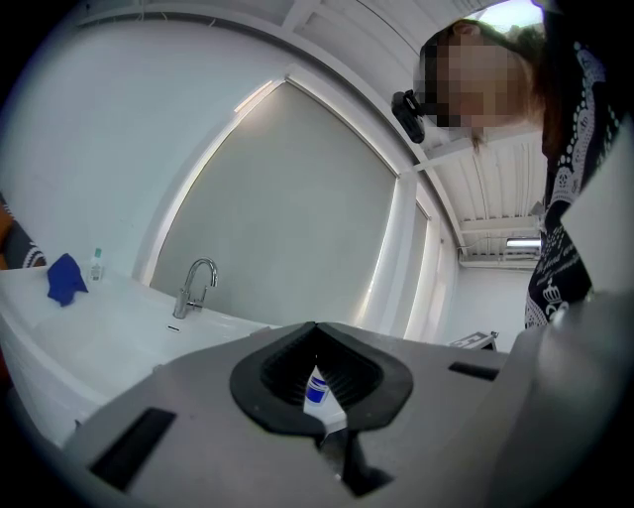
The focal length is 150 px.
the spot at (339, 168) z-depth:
111.9 cm
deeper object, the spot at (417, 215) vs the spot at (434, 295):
The spot at (434, 295)
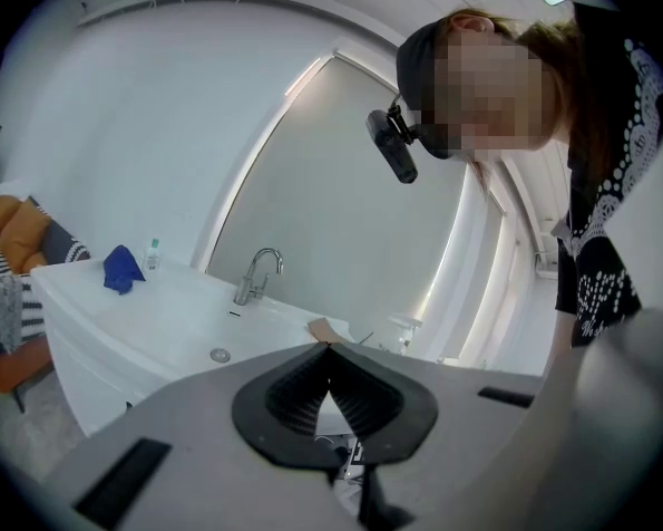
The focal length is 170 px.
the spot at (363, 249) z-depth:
102.4 cm
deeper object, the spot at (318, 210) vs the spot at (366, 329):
The spot at (366, 329)
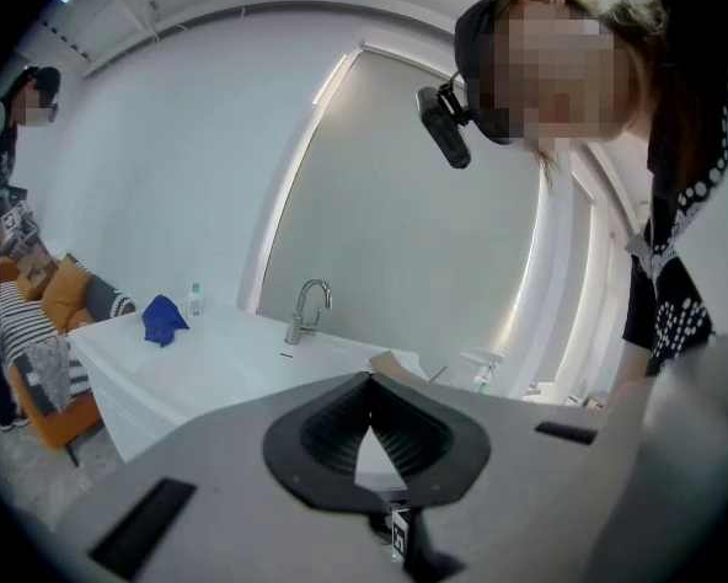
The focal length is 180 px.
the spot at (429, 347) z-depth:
99.9 cm
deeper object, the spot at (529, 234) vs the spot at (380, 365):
The spot at (529, 234)
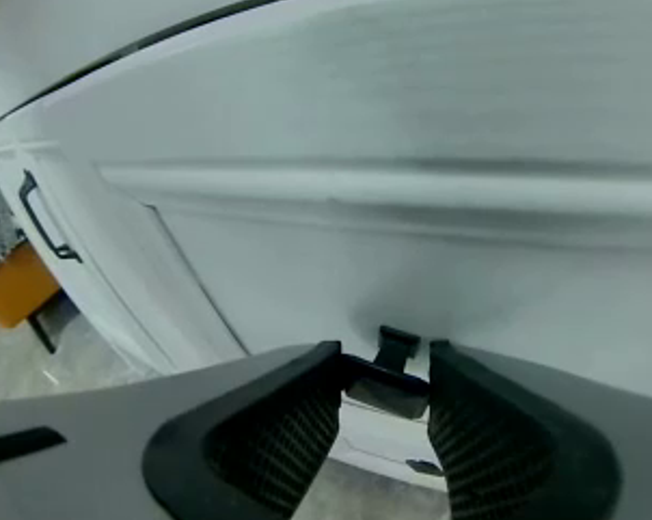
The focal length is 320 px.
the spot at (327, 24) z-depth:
7.6 cm
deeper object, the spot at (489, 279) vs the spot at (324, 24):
The spot at (489, 279)
